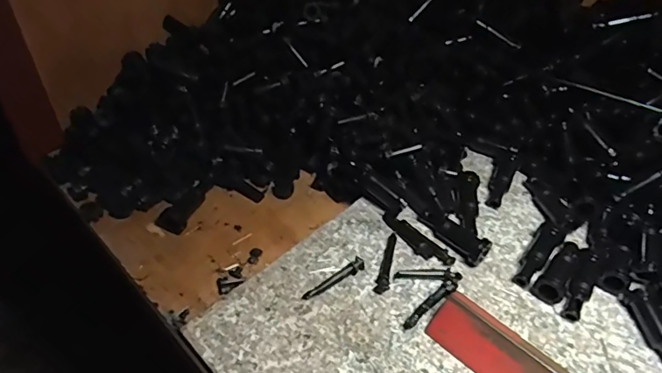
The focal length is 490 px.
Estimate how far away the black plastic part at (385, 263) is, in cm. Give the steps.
Opposite edges: (393, 233), (380, 294)
True size ≈ 5.3 cm
Apparent size = sqrt((393 - 380)^2 + (294 - 233)^2) = 62 px
Distance = focal length * true size / apparent size = 490 * 5.3 / 62 = 41.9 cm
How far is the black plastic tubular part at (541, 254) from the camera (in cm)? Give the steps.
Opposite edges: (558, 226), (513, 282)
True size ≈ 6.3 cm
Apparent size = sqrt((558 - 513)^2 + (282 - 226)^2) = 72 px
Distance = focal length * true size / apparent size = 490 * 6.3 / 72 = 42.9 cm
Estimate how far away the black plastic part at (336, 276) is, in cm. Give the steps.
Opposite edges: (306, 299), (363, 259)
True size ≈ 5.6 cm
Apparent size = sqrt((363 - 306)^2 + (299 - 259)^2) = 70 px
Distance = focal length * true size / apparent size = 490 * 5.6 / 70 = 39.2 cm
